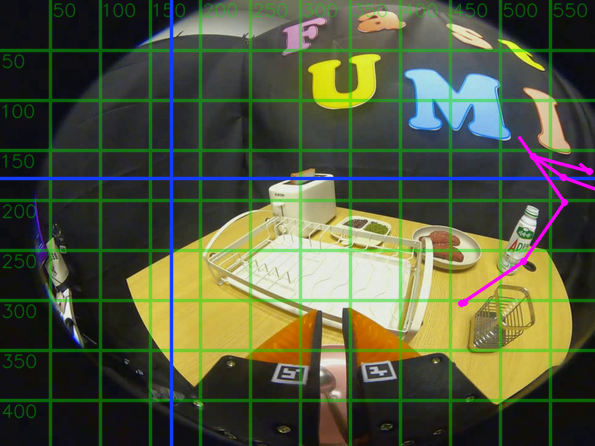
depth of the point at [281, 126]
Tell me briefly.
I'd estimate 82.3 cm.
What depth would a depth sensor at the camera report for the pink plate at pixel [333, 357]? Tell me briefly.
The depth is 21.4 cm.
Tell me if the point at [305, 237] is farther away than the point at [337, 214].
No
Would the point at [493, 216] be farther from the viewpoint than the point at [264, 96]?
No
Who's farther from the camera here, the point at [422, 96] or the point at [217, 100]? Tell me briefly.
My answer is the point at [217, 100].
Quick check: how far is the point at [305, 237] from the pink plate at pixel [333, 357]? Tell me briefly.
It's about 39.4 cm.
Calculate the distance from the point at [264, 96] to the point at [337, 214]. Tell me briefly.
It comes to 75.0 cm.
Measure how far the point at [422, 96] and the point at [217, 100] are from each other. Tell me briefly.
Around 88.1 cm, point to point.
